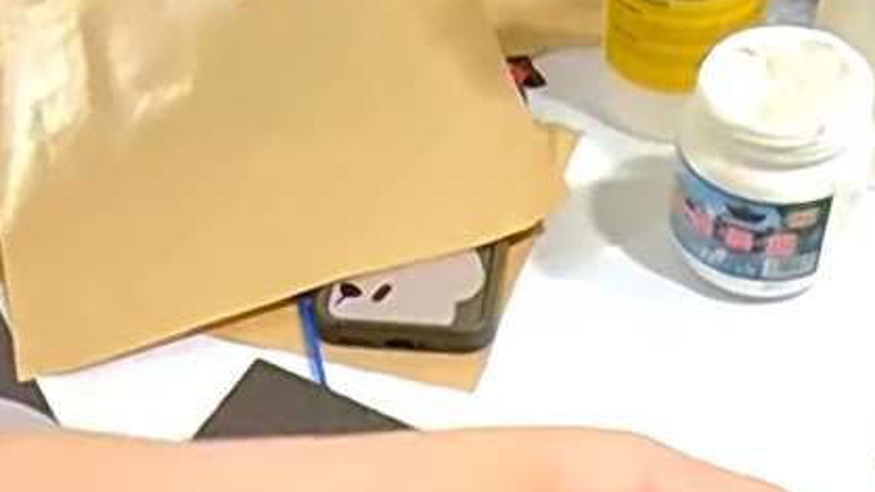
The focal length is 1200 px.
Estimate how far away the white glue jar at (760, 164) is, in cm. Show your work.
Opposite edges: (773, 25), (773, 300)
Physical size: about 11.5 cm
Size in the image = 300 - 25 = 275 px
Distance from the camera = focal length * physical size / size in the image = 1200 * 11.5 / 275 = 50.2 cm
